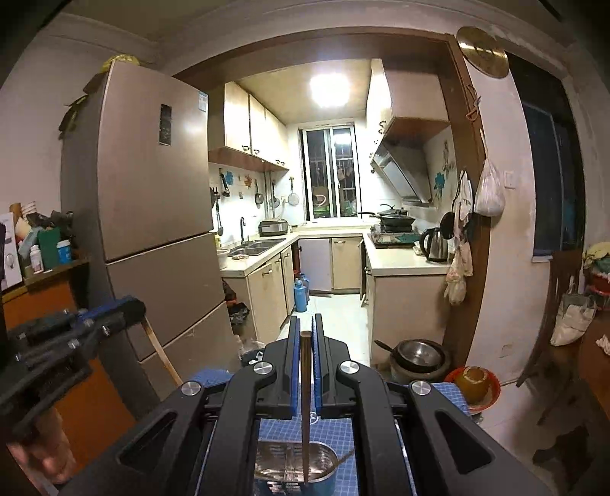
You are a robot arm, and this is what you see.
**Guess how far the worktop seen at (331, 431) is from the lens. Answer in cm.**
41.5 centimetres

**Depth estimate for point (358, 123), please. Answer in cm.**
279.3 centimetres

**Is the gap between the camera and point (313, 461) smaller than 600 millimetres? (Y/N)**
Y

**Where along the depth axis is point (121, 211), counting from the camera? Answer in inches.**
21.8 inches

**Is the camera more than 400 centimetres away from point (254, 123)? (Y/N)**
N

